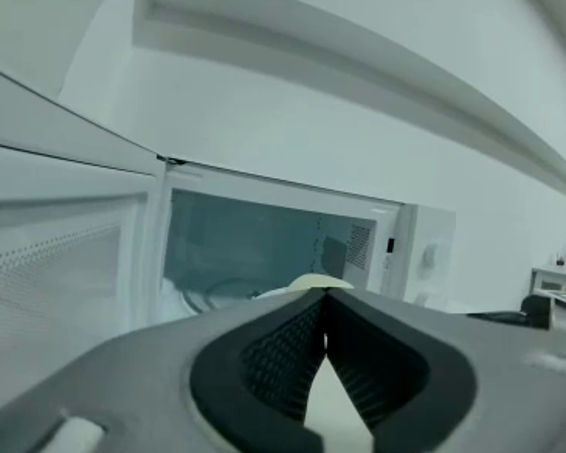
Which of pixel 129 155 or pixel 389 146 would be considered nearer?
pixel 129 155

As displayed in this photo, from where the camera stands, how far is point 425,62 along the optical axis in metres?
0.514

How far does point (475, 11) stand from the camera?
0.514 metres

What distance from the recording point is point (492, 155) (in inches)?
31.56

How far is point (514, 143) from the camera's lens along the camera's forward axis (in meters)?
0.836

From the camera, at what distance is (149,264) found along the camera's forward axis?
0.843 feet

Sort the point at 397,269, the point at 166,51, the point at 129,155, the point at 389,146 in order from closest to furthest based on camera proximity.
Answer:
the point at 129,155
the point at 397,269
the point at 166,51
the point at 389,146

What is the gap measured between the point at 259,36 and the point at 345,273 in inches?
26.82

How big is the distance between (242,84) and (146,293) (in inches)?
21.91

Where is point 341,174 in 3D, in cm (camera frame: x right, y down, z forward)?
(17.2, -15.2, 66.2)

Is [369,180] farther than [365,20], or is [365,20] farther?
[369,180]

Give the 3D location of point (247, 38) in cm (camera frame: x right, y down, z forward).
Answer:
(-12.8, -53.5, 54.7)

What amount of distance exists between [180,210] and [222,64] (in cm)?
41.0

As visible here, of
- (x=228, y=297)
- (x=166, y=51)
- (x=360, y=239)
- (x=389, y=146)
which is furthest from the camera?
(x=389, y=146)

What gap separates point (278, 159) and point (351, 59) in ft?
1.386

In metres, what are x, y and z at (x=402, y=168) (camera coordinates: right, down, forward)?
(0.401, -0.188, 0.702)

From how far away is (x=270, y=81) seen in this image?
0.581 metres

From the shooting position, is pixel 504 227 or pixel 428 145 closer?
pixel 428 145

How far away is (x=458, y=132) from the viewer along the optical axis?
2.422 feet

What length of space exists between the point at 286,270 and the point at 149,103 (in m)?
0.553

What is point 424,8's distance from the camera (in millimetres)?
469

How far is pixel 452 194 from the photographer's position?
0.767m

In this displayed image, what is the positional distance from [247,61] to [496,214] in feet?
4.150
